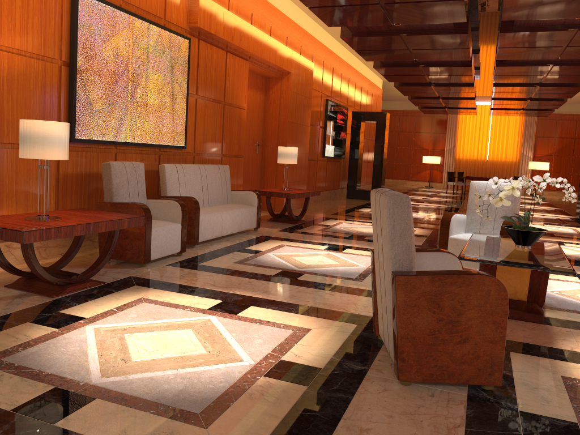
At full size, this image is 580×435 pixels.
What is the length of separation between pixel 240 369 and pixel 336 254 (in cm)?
339

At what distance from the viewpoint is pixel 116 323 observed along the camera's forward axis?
3175mm

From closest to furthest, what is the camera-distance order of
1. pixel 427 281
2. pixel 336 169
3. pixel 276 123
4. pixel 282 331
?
1. pixel 427 281
2. pixel 282 331
3. pixel 276 123
4. pixel 336 169

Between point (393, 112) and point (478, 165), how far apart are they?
484 cm

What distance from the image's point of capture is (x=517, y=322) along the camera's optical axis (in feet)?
12.1

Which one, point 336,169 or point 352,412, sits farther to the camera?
point 336,169

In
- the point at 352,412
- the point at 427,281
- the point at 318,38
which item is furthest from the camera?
the point at 318,38

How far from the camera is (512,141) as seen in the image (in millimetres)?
23296

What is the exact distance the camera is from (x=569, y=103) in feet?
73.1

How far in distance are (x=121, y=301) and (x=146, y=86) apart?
3017 mm

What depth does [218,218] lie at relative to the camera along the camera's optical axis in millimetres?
6182

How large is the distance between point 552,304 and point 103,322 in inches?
141

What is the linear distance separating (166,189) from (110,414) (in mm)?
4019

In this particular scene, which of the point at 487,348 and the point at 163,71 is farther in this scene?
the point at 163,71

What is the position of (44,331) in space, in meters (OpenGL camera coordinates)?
(-1.46, -0.79, -2.98)

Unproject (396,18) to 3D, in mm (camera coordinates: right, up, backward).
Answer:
(1617, 2702, -7600)

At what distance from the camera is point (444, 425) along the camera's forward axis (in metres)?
2.17

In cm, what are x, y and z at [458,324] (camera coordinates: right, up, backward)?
(83, -62, -246)

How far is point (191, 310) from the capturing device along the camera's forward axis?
11.6 ft

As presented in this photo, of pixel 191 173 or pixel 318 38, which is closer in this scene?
pixel 191 173

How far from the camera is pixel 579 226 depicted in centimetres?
1053

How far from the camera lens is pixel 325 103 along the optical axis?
40.8 feet

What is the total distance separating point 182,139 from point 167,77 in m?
0.83
